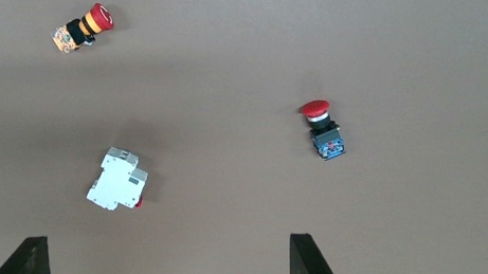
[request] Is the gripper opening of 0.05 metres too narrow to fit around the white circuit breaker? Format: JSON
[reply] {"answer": true}
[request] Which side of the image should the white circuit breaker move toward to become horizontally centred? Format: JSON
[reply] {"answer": "right"}
